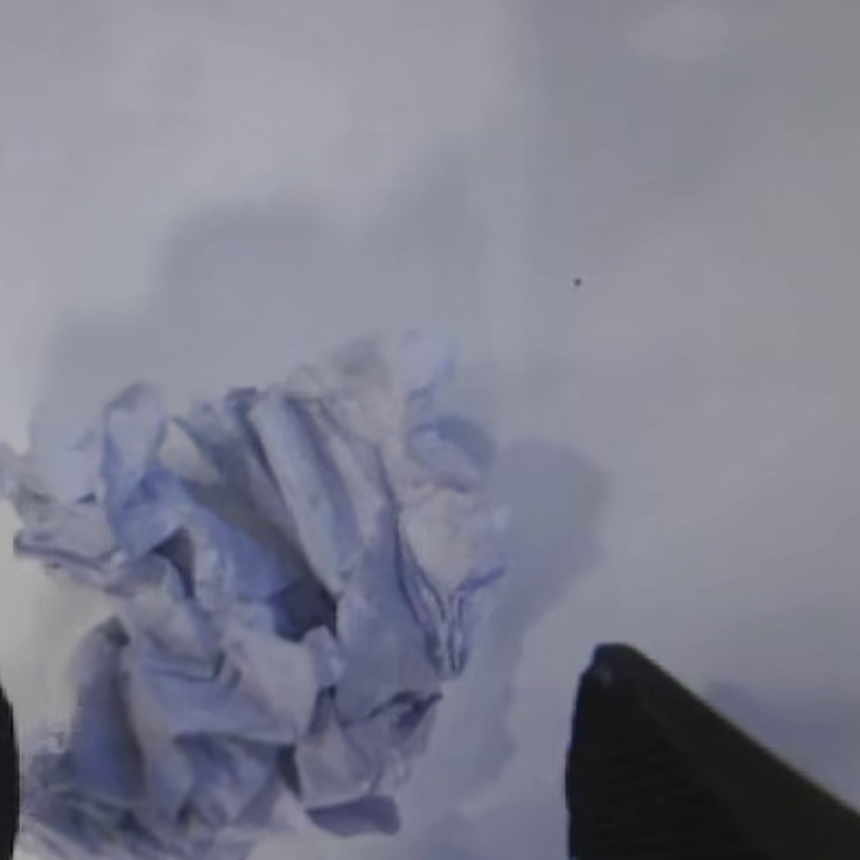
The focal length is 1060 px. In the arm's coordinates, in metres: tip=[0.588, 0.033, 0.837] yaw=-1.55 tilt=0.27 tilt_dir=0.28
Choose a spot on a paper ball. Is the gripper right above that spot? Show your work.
Paper ball: pixel (258, 616)
Spot straight below the gripper: (283, 679)
Error right in the image: about -0.003 m
Error up in the image: about 0.007 m
Image right, in the arm's axes = (cos(yaw), sin(yaw)) = (cos(-1.55), sin(-1.55)) = (0.021, -1.000)
Image up, in the arm's axes = (-sin(yaw), cos(yaw)) = (1.000, 0.021)
Move = error right * image right + error up * image up = -0.003 * (0.021, -1.000) + 0.007 * (1.000, 0.021) = (0.007, 0.003) m
New position = tip + move = (0.588, 0.033) + (0.007, 0.003) = (0.595, 0.036) m
Distance to move = sqrt(0.007^2 + 0.003^2) = 0.008 m
Lined up (within 0.02 m)? 0.008 < 0.02, so yes
